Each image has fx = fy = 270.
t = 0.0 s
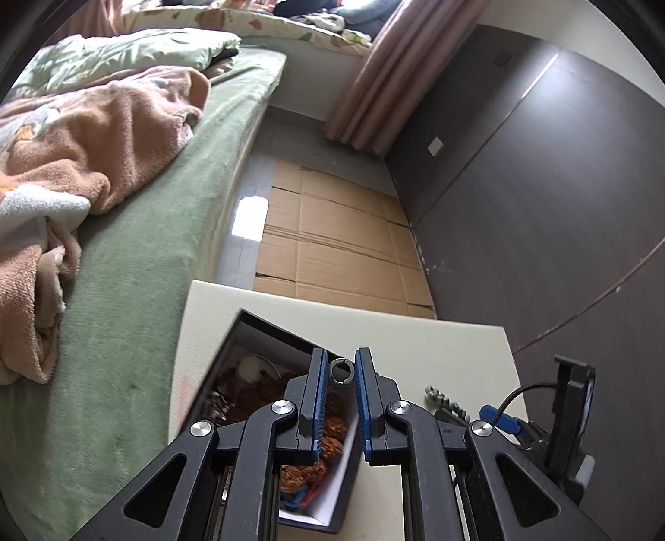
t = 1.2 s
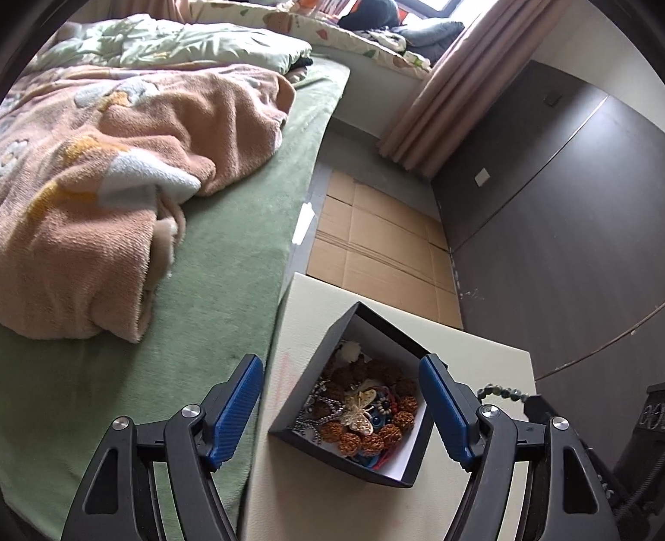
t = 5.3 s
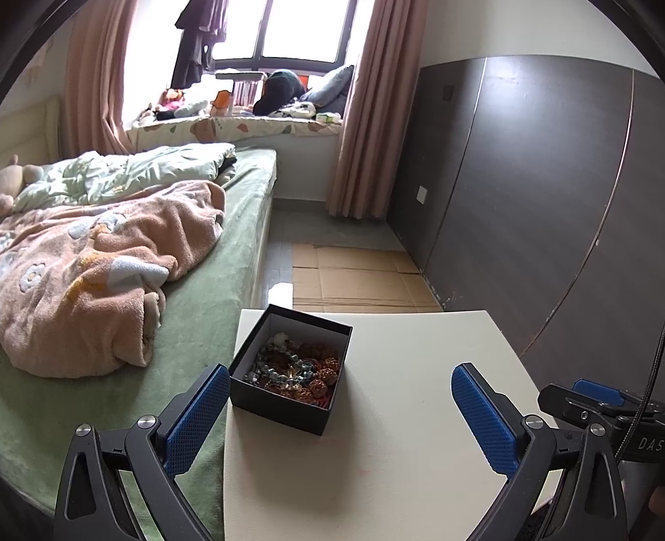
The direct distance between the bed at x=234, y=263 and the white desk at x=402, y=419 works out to 0.387 m.
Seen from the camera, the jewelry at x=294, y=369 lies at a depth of 0.279 m.
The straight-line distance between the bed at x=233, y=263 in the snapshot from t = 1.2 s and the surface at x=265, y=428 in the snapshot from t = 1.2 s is 0.155 m.
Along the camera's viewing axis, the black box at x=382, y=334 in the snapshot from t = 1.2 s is 0.218 m out.
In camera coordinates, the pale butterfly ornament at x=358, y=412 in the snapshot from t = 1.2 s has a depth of 0.190 m.
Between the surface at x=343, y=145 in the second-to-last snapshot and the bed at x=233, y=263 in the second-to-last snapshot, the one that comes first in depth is the bed at x=233, y=263 in the second-to-last snapshot.
